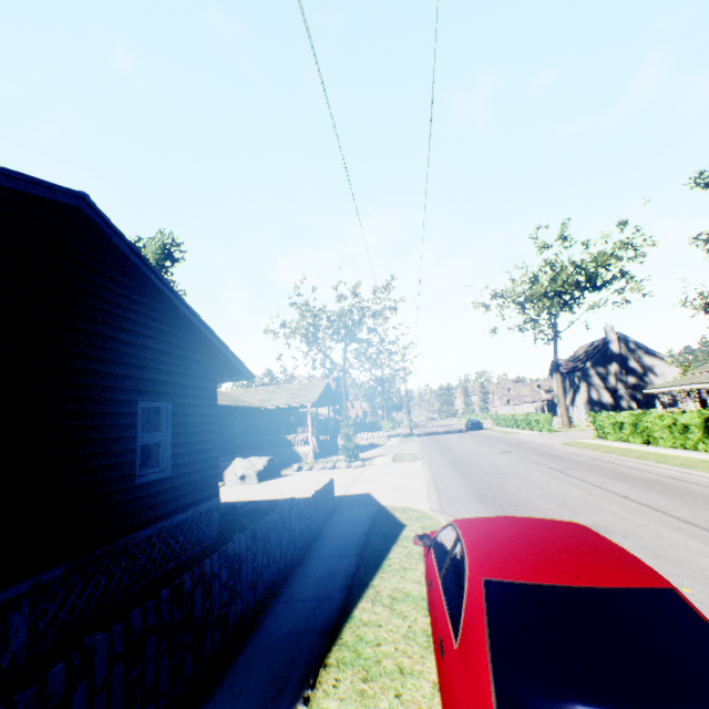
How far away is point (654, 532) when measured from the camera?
7.43 metres

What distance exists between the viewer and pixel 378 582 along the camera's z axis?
237 inches

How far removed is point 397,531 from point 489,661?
6.95 m

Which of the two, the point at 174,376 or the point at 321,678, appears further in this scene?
the point at 174,376

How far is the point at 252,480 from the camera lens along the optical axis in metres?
18.7

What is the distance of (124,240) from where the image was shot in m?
6.45

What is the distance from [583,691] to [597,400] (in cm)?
5329

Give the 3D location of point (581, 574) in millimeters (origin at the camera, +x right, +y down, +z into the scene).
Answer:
(1623, 1575, 2539)

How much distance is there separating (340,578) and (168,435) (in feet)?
15.6

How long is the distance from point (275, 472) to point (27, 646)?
1525 cm

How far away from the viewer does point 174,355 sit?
8430mm

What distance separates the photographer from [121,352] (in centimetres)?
683

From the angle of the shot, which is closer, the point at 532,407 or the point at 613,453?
the point at 613,453

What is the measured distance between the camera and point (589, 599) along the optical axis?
2.34 meters

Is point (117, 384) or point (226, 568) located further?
point (117, 384)

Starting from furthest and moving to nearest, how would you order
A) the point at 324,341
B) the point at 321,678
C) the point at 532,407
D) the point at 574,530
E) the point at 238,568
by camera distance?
the point at 532,407, the point at 324,341, the point at 238,568, the point at 321,678, the point at 574,530

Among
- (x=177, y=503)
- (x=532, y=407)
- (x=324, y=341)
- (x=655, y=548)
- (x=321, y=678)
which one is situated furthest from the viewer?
(x=532, y=407)

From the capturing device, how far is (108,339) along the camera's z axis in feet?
21.5

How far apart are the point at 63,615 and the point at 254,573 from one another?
2852 mm

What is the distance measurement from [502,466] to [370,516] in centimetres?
980

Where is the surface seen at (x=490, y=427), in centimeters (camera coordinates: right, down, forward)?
(2055, 1099, 5369)

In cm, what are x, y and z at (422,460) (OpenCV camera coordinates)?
(425, 659, 2209)

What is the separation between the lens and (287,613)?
17.3ft
